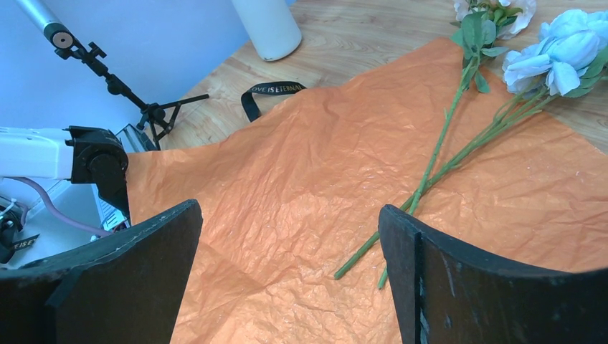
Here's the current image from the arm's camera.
Should a helper move the black strap @ (279, 87) left or right, as seen here, to put it in line with the gripper?
A. right B. left
A
Could the fingertips reach the paper @ (292, 185) by traveling at most 35 cm in a straight line?
A. No B. Yes
B
To get the paper @ (292, 185) onto the black strap @ (279, 87), is the required image direction down or up?
A. down B. up
B
